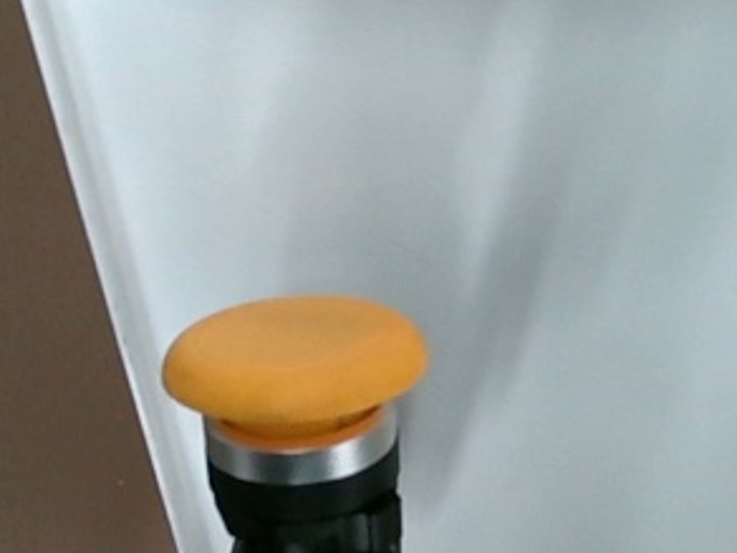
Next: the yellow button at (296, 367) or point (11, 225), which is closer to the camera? The yellow button at (296, 367)
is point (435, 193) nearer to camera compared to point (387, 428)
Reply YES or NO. NO
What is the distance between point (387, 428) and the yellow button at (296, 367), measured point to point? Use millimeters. Roughly 18mm
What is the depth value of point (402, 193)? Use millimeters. Roughly 290mm
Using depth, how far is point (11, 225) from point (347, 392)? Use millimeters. Roughly 302mm
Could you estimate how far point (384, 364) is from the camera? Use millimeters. Roughly 147mm
